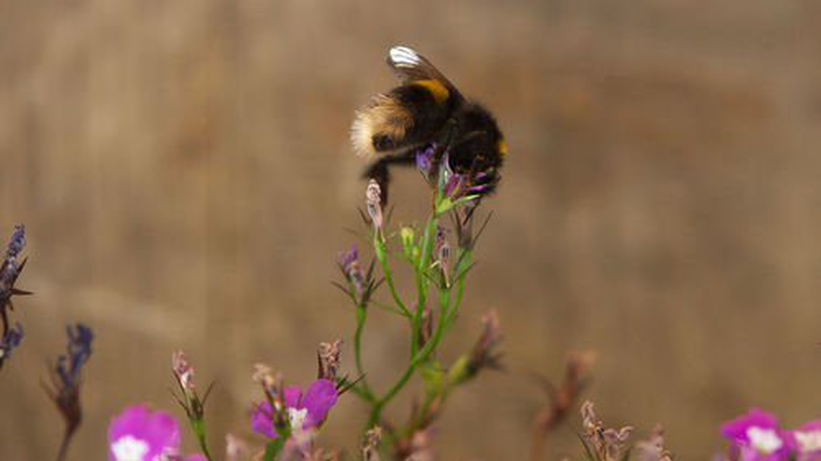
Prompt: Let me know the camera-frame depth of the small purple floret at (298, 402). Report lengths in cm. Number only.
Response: 15.7

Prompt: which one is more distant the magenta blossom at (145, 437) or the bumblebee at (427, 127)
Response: bumblebee

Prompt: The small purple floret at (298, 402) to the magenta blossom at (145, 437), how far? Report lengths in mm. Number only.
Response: 21

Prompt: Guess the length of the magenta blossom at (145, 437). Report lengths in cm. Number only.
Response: 1.2

